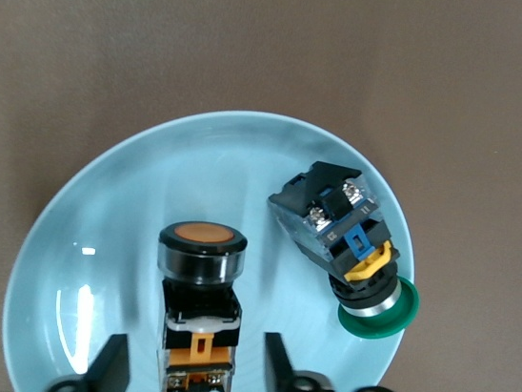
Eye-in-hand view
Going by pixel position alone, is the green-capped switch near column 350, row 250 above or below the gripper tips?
The green-capped switch near column 350, row 250 appears above the gripper tips in the picture.
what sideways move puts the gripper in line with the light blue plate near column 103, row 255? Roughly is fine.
Roughly 0.04 m left.
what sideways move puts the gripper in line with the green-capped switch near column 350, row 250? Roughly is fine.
Roughly 0.06 m right.
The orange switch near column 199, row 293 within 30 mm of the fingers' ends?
nope
